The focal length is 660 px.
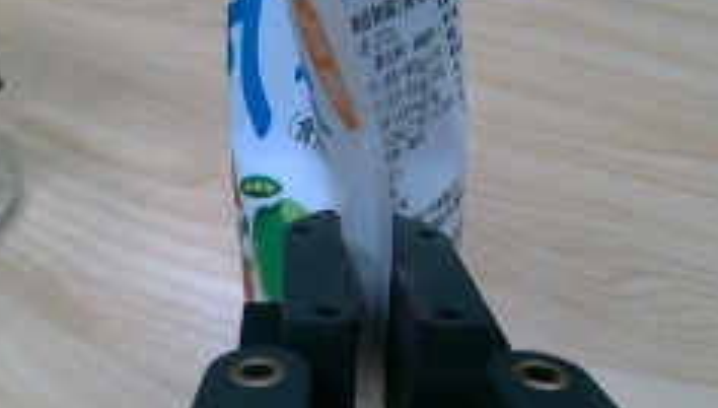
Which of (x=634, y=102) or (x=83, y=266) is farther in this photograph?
(x=634, y=102)

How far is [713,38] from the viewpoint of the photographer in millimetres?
320

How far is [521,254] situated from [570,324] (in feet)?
0.100

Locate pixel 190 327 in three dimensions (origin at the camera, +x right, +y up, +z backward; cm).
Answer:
(-5.5, -4.0, -21.0)

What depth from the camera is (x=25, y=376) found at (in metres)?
0.197

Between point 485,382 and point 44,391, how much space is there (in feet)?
0.555

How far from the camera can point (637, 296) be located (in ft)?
0.717

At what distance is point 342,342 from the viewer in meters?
0.076

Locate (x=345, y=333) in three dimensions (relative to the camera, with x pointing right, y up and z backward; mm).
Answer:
(-2, -15, -76)

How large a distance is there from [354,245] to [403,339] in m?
0.019

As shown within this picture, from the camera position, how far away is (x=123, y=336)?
20.8cm

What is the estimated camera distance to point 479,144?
271mm

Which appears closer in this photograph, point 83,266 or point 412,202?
point 412,202

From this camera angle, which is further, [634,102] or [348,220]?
[634,102]

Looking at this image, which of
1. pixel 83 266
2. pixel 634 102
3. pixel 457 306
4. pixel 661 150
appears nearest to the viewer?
pixel 457 306

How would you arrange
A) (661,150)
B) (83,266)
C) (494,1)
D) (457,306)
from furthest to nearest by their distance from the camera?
1. (494,1)
2. (661,150)
3. (83,266)
4. (457,306)

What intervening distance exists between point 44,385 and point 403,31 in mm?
162

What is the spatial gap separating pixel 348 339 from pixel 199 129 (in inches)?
8.66

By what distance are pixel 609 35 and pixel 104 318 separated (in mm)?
257

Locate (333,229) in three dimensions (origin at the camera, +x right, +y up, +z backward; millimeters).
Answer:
(-4, -4, -103)

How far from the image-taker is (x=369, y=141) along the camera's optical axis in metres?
0.090

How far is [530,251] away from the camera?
0.760 ft

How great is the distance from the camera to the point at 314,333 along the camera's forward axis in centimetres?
7.6
